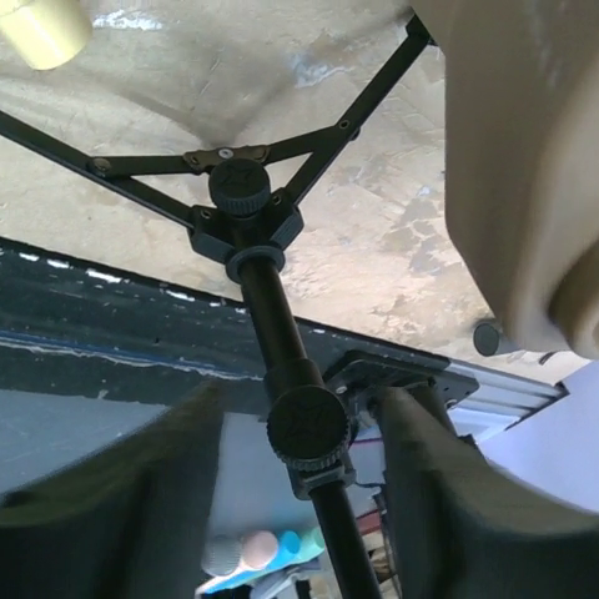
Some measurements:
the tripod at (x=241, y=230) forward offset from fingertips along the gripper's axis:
2.7 inches.
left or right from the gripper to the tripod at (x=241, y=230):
Left.
